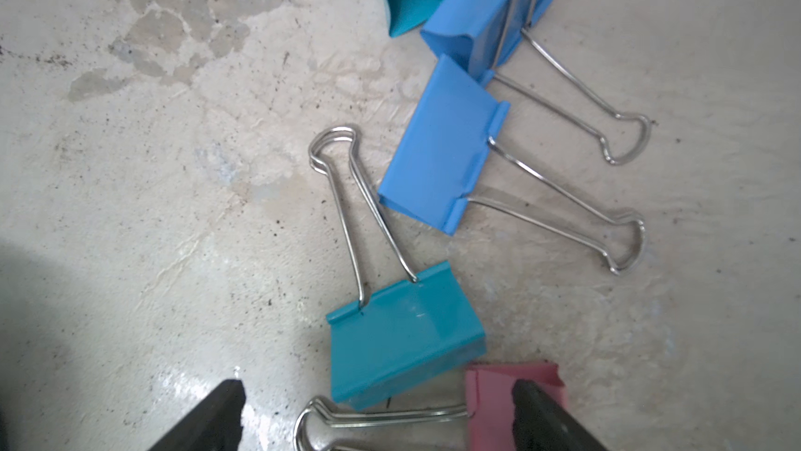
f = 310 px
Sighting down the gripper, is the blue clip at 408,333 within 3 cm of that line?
yes
